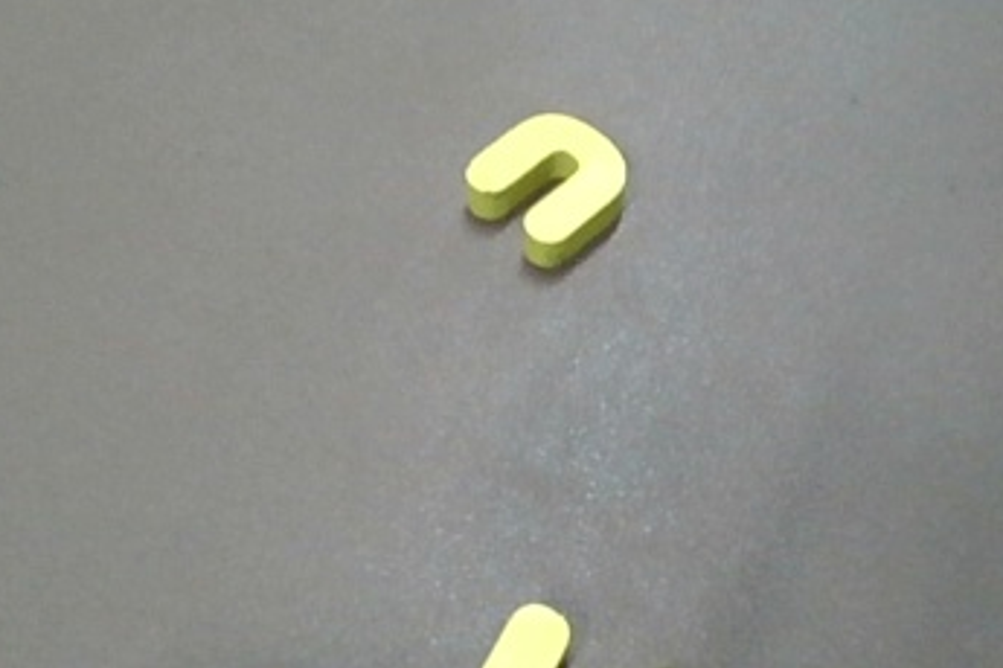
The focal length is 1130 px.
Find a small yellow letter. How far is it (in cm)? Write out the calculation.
Position in the image: (548, 187)
Edge pixels: (495, 139), (607, 232)
Apparent span = √((607 − 495)² + (232 − 139)²) = 146 px
Real span ≈ 2.6 cm
Distance from the camera = focal length × real span / apparent span = 1130 × 2.6 / 146 = 20.1 cm
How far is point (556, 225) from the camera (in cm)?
19.4
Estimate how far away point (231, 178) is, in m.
0.20
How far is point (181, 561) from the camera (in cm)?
16.9
